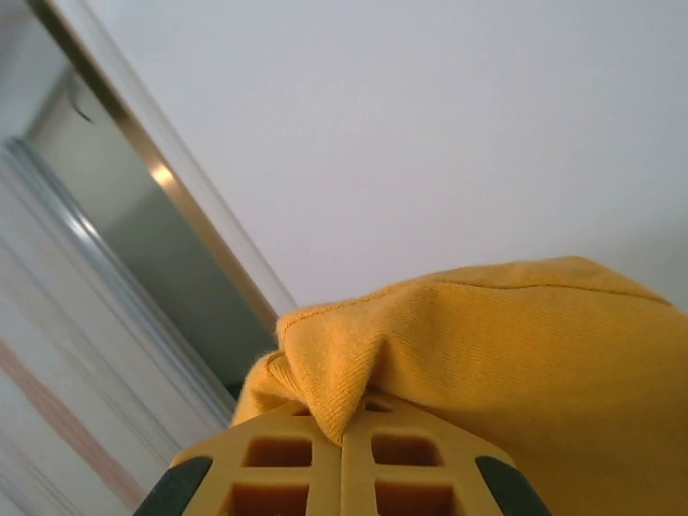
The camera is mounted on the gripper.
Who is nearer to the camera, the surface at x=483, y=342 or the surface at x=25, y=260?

The surface at x=483, y=342

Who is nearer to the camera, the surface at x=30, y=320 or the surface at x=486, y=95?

The surface at x=486, y=95

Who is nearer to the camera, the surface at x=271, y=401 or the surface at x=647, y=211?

The surface at x=271, y=401

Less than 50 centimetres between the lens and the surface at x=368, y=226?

No

